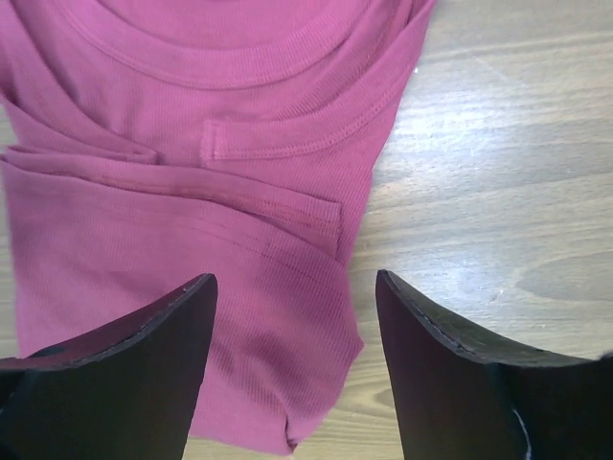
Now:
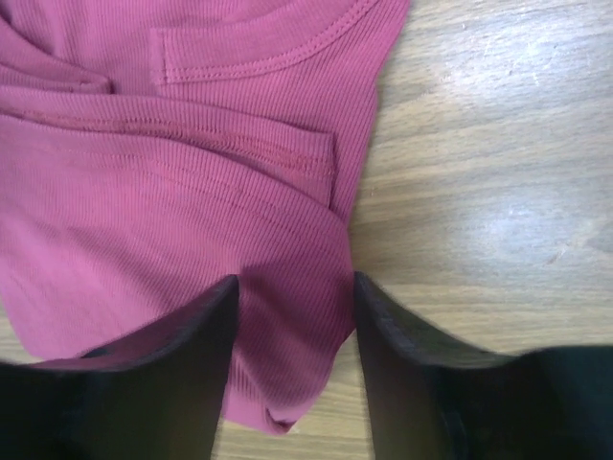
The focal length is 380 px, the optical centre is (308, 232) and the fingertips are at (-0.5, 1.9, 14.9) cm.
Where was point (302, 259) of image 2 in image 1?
[316, 298]
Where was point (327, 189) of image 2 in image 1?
[335, 244]
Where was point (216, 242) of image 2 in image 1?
[247, 285]
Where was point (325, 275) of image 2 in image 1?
[334, 311]
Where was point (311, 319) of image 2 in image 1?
[325, 345]
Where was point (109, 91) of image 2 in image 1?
[159, 161]
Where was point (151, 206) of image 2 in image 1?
[190, 255]
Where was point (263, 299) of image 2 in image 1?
[284, 329]
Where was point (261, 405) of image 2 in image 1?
[284, 421]
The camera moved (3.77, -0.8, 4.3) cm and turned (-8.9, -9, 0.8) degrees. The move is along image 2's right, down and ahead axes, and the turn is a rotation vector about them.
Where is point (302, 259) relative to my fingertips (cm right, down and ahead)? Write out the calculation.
In image 1: (316, 298)
Lens distortion: small
Corrected for the turn = (316, 298) rotated by (8.9, 9, -0.8) degrees = (376, 238)
Shift in x = 376 - 302 = 74 px
Pixels from centre = 376 - 308 = 68 px
Depth = (focal length * move right - pixels from centre * move ahead) / shift = (380 * 3.77 - 68 * 4.3) / 74 = (1432.6 - 292.4) / 74 = 1140.2 / 74 = 15.4 cm
Right of the camera = (x - centre x) * depth / focal length = (302 - 308) * 15.4 / 380 = -0.2 cm
Down from the camera = (y - centre y) * depth / focal length = (259 - 232) * 15.4 / 380 = 1.1 cm
Offset = (right, down, depth) - fingertips = (-0.2, 1.1, 15.4) - (-0.5, 1.9, 14.9) = (0.3, -0.8, 0.5) cm
Between the fingers? maybe
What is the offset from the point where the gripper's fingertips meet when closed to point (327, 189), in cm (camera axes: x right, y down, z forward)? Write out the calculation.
In image 1: (335, 244)
Lens distortion: small
Corrected for the turn = (335, 244) rotated by (8.9, 9, -0.8) degrees = (396, 183)
Shift in x = 396 - 327 = 69 px
Pixels from centre = 396 - 308 = 88 px
Depth = (focal length * move right - pixels from centre * move ahead) / shift = (380 * 3.77 - 88 * 4.3) / 69 = (1432.6 - 378.4) / 69 = 1054.2 / 69 = 15.3 cm
Right of the camera = (x - centre x) * depth / focal length = (327 - 308) * 15.3 / 380 = 0.8 cm
Down from the camera = (y - centre y) * depth / focal length = (189 - 232) * 15.3 / 380 = -1.7 cm
Offset = (right, down, depth) - fingertips = (0.8, -1.7, 15.3) - (-0.5, 1.9, 14.9) = (1.3, -3.6, 0.4) cm
Between the fingers? no
